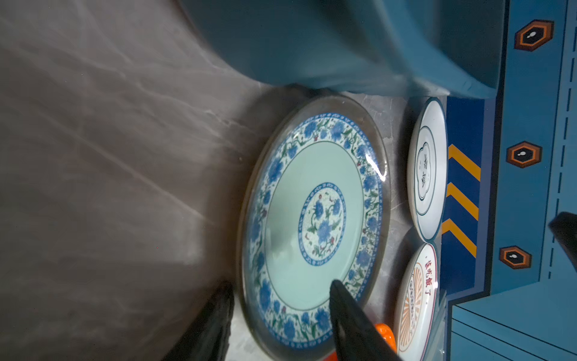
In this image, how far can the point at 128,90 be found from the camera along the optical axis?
0.226 ft

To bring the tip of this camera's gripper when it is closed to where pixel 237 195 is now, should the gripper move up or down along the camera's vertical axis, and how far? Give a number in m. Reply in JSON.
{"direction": "up", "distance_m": 0.042}

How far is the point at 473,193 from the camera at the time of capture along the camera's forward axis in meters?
0.45

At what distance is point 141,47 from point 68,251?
0.217ft

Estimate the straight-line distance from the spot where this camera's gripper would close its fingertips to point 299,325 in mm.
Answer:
47

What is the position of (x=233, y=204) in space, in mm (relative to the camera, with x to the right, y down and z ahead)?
(-23, 13, 98)

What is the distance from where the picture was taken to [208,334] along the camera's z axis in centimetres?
6.2

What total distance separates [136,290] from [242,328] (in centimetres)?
6.0

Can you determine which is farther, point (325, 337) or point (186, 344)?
point (325, 337)

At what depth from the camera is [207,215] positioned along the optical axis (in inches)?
3.54

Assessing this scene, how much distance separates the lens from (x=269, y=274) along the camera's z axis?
11.1 centimetres

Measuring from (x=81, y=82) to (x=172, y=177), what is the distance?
37 mm

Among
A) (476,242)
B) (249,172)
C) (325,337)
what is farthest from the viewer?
(476,242)

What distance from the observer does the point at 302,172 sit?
126mm

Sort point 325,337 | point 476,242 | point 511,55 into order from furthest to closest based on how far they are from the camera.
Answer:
point 476,242 → point 511,55 → point 325,337

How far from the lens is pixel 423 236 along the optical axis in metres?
0.26

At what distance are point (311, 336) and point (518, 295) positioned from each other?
573mm

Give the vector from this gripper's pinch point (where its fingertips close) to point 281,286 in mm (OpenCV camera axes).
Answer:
(1, 9, 24)

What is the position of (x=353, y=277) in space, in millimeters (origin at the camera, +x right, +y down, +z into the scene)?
(60, 77, 167)

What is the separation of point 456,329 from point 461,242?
8.70 inches

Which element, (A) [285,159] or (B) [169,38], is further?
(A) [285,159]

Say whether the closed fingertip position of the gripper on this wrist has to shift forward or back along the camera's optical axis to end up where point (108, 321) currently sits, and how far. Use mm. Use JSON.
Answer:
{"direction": "back", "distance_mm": 25}

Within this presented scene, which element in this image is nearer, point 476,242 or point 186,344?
point 186,344

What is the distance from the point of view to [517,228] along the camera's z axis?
0.41m

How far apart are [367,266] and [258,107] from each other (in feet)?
0.50

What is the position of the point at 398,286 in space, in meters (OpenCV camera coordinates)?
(0.153, 0.134, 0.264)

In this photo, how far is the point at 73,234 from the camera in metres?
0.06
